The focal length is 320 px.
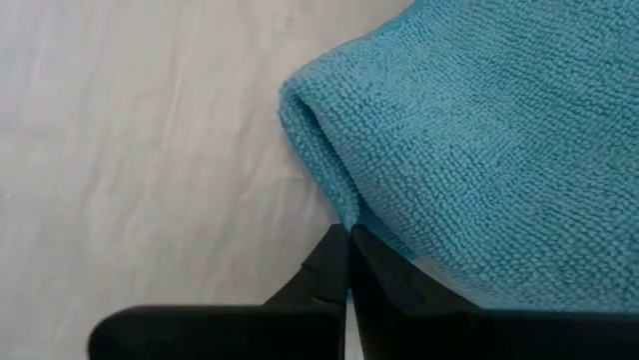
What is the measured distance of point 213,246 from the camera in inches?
4.62

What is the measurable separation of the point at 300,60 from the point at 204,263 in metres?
0.085

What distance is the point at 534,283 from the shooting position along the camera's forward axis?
10.4 centimetres

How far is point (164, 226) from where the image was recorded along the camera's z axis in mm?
117

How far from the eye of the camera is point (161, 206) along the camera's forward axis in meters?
0.117

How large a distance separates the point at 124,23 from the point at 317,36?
74 mm

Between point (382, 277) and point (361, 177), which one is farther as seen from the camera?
point (361, 177)

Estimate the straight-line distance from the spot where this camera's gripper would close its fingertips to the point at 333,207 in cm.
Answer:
1.2

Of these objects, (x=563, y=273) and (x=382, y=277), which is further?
(x=563, y=273)

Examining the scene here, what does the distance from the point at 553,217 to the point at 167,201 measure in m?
0.136

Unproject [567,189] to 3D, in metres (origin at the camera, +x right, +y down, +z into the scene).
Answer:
(0.086, 0.003, 0.112)

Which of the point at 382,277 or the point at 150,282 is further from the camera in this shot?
the point at 150,282

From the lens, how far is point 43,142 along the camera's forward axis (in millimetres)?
115

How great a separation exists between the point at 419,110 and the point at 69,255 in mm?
133

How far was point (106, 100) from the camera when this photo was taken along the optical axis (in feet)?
0.389

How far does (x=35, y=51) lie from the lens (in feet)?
0.387

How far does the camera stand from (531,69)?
120mm

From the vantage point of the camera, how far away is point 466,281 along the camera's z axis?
10.5cm

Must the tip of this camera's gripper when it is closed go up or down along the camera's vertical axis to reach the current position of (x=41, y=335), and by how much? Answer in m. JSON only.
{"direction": "down", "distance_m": 0.035}

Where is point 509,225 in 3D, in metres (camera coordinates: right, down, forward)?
(0.063, 0.015, 0.108)

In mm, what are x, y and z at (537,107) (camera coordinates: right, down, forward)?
(80, -28, 119)

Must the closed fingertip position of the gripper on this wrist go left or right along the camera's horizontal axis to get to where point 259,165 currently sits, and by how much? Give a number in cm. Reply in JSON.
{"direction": "left", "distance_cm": 3.4}

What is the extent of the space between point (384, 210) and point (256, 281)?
53 millimetres

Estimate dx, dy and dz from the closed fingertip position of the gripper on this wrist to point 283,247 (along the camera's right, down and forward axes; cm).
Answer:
(-2.5, 0.6, 1.0)

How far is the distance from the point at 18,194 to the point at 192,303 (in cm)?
7.3
